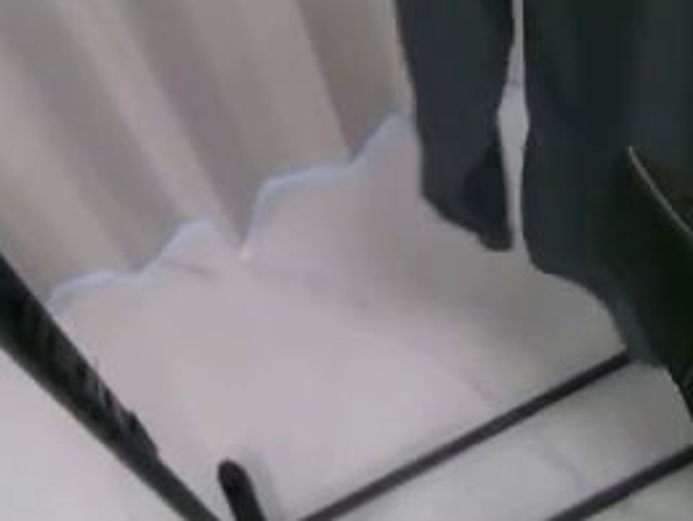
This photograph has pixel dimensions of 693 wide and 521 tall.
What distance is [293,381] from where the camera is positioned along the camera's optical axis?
1304mm

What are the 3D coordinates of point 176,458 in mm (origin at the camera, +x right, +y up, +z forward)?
(-251, -289, 1264)

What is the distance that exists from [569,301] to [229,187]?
550mm

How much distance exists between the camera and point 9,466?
4.282ft

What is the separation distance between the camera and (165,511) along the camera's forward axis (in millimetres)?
1225

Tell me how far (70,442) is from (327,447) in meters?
0.402

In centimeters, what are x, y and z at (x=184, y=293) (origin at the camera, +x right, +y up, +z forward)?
(-27.2, -5.5, 142.9)

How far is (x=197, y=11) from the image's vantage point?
1201 millimetres

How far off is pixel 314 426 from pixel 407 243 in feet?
1.090

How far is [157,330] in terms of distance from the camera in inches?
55.08

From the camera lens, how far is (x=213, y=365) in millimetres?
1343

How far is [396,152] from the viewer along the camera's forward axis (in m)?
1.497

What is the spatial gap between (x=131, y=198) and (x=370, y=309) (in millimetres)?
420

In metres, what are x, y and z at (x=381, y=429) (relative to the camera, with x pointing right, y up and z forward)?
(0.041, -0.231, 1.241)

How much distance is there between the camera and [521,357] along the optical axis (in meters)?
1.262

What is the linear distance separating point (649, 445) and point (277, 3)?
753mm

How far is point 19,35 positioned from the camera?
107.2 cm

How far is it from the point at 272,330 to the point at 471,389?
0.312m
